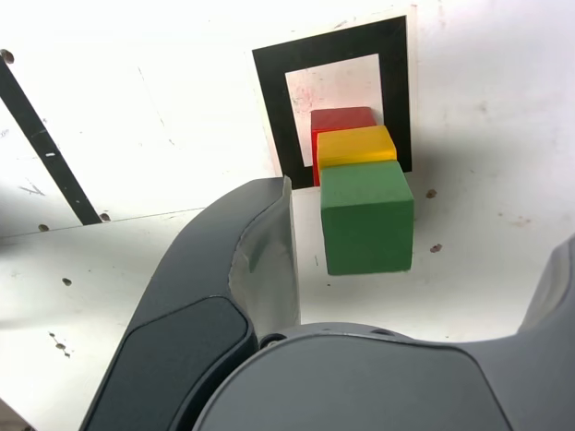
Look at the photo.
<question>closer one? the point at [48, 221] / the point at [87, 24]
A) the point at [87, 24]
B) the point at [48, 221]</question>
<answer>A</answer>
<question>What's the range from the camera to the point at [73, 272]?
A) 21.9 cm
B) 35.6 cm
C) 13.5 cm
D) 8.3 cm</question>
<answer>B</answer>
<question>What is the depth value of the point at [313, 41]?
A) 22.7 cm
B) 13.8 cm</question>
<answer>A</answer>
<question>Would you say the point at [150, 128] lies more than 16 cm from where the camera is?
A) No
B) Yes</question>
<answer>B</answer>
